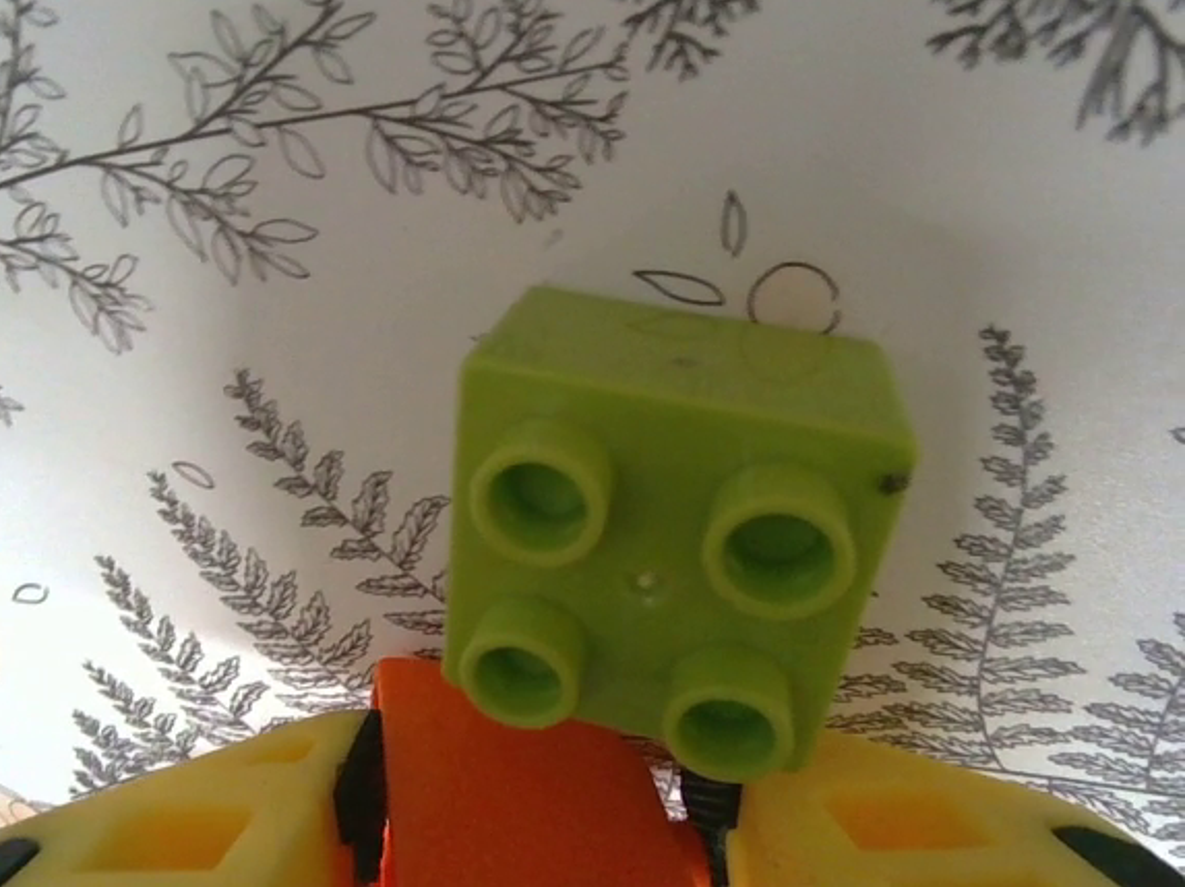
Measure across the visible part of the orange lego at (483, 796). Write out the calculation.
Physical size ≈ 3.0 cm
Edges: (387, 796), (658, 796)
Size in pixels = 658 - 387 = 271 px
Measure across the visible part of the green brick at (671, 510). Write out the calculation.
Physical size ≈ 3.6 cm
Edges: (634, 732), (705, 316)
Size in pixels = √((705 - 634)² + (732 - 316)²) = 422 px
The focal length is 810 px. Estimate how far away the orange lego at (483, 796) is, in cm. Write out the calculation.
Depth = focal length · physical size / size in pixels = 810 · 3.0 / 271 = 9.0 cm
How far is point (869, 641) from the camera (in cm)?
8.1
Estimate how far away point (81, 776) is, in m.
0.128
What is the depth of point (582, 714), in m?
0.070
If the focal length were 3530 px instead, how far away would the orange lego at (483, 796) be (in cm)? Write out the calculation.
Depth = focal length · physical size / size in pixels = 3530 · 3.0 / 271 = 39.1 cm
